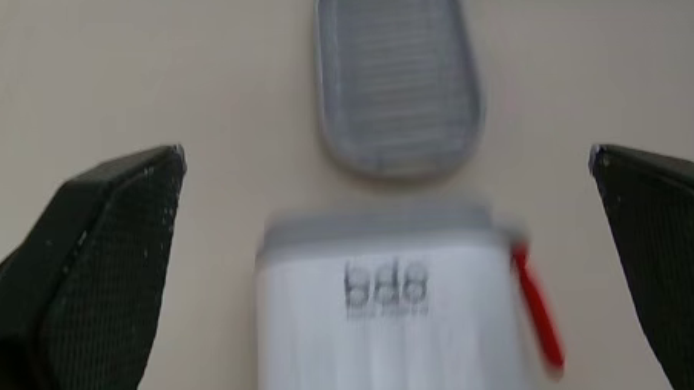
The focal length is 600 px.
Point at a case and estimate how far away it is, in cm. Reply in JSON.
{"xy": [383, 347], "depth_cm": 12.2}
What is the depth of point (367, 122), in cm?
18.9
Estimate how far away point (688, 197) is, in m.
0.076
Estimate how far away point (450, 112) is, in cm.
18.8
